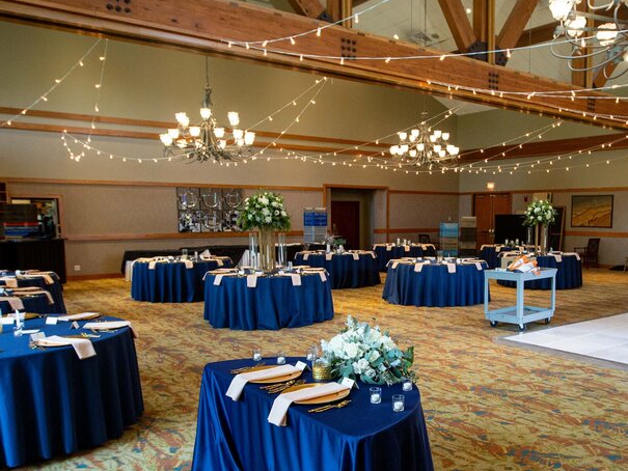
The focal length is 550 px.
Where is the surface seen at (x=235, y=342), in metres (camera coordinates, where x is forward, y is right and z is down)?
(6.91, -0.91, 1.34)

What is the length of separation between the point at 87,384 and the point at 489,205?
56.0ft

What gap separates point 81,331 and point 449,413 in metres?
2.72

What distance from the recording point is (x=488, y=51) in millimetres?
8006

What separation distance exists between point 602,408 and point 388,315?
15.5 feet

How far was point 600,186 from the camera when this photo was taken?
15.7 meters

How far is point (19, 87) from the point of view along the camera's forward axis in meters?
13.4

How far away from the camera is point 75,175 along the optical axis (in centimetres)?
1377

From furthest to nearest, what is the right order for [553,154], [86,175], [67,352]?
[553,154], [86,175], [67,352]

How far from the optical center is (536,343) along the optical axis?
19.9ft

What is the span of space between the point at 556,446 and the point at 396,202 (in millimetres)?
15392

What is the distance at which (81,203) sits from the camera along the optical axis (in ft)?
45.3

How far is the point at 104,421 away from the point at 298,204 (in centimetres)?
1272

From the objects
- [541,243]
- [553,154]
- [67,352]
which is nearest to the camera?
[67,352]

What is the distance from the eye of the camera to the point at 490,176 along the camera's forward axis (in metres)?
18.8

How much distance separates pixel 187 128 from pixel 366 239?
305 inches

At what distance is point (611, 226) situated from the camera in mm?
15361

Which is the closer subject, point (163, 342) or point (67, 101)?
point (163, 342)

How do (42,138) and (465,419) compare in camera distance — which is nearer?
(465,419)

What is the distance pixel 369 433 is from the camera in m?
2.06

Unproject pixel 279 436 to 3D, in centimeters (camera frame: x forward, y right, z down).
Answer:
(256, -15, 95)

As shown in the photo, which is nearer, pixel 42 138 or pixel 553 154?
pixel 42 138

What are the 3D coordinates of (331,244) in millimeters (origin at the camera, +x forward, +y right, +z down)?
(13103, 504, 251)
